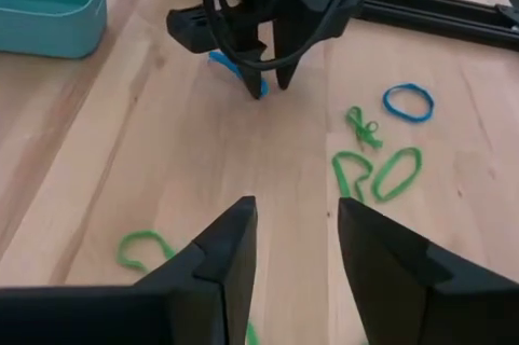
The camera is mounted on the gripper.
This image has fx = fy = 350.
(1) tcp to the teal basket at [4, 16] along the approach axis, how far
Solution: 227 mm.
(2) In the wrist-mounted camera's picture, how far above or below the tool's aim does the teal basket at [4, 16] appear?
Solution: Up: 61 mm.
(3) I need to center on the teal basket at [4, 16]. Shift left or right?
Solution: Left.
